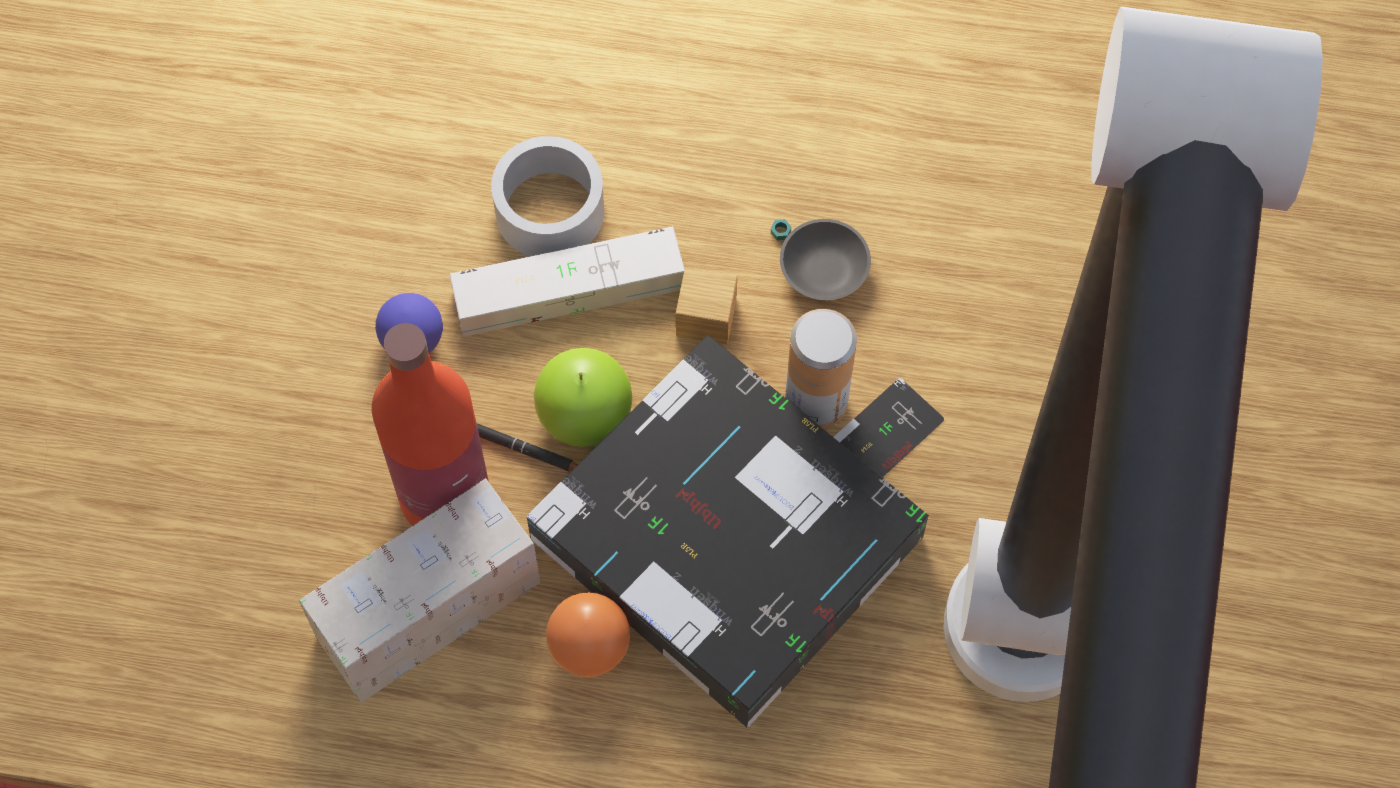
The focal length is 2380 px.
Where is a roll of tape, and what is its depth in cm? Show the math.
Pixel: (543, 162)
Edge pixels: (536, 137), (559, 249)
Size in pixels = √((559 - 536)² + (249 - 137)²) = 114 px
Real size ≈ 10.2 cm
Depth = focal length · real size / size in pixels = 2380 · 10.2 / 114 = 212.9 cm
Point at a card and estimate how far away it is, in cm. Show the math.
Pixel: (890, 427)
Edge pixels: (858, 457), (922, 398)
Size in pixels = √((922 - 858)² + (457 - 398)²) = 87 px
Real size ≈ 7.6 cm
Depth = focal length · real size / size in pixels = 2380 · 7.6 / 87 = 207.9 cm
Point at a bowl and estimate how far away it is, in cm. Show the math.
Pixel: (825, 259)
Edge pixels: (780, 259), (870, 259)
Size in pixels = 870 - 780 = 90 px
Real size ≈ 7.8 cm
Depth = focal length · real size / size in pixels = 2380 · 7.8 / 90 = 206.3 cm
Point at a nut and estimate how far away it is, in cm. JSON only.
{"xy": [780, 224], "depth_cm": 208.0}
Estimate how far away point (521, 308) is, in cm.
201.7
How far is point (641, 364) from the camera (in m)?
2.031
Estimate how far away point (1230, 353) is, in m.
1.227
